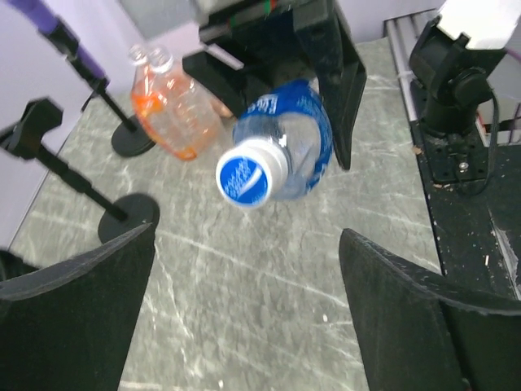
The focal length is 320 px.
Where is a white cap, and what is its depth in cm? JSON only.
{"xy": [252, 170], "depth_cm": 14.6}
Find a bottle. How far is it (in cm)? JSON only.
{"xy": [279, 158], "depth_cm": 15.5}
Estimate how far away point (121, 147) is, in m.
0.63
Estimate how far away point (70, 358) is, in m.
0.09
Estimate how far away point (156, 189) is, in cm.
56.1
